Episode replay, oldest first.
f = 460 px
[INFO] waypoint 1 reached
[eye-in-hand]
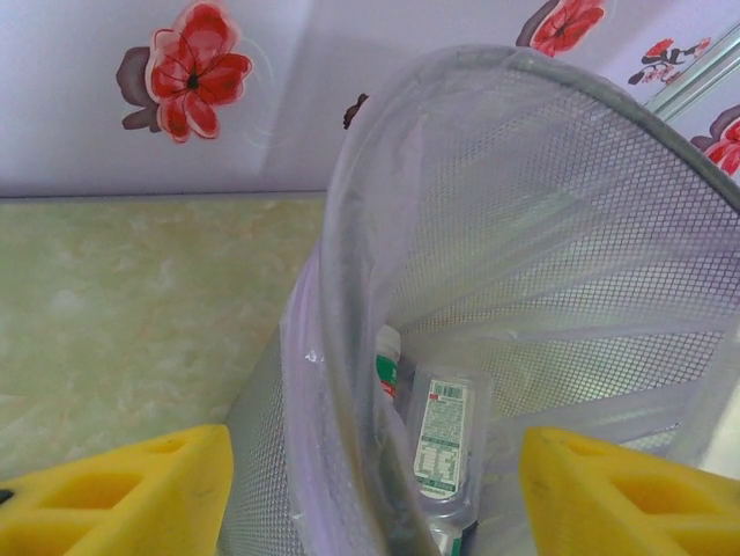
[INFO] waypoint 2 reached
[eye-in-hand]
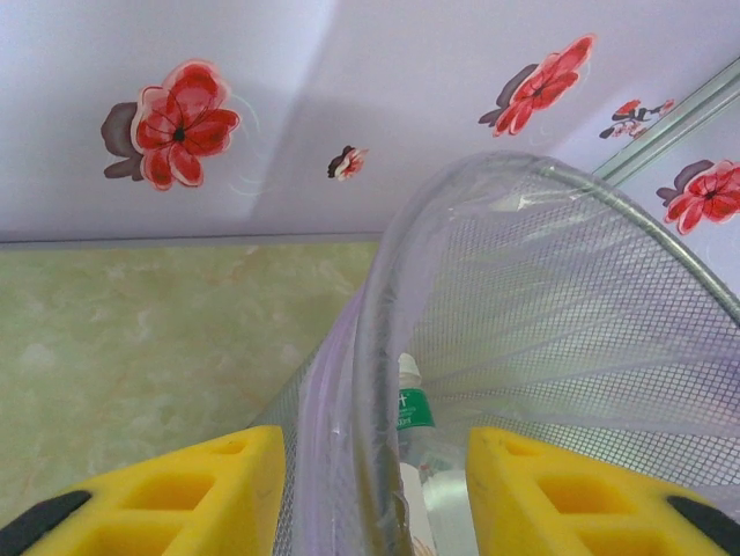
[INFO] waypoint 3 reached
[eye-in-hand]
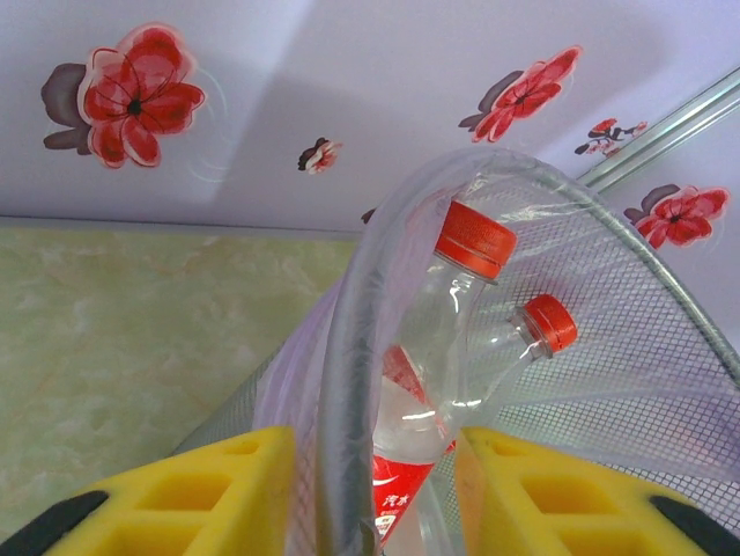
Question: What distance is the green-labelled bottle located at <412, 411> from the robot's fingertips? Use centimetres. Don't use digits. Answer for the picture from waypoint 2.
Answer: Twenty-two centimetres.

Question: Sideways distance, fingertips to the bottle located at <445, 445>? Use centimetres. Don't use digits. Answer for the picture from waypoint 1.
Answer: Five centimetres to the right.

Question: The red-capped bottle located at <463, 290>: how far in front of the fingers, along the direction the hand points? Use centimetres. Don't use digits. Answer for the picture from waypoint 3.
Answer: Seven centimetres.

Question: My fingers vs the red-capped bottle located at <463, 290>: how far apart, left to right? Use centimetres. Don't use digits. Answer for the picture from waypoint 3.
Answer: Three centimetres to the right.

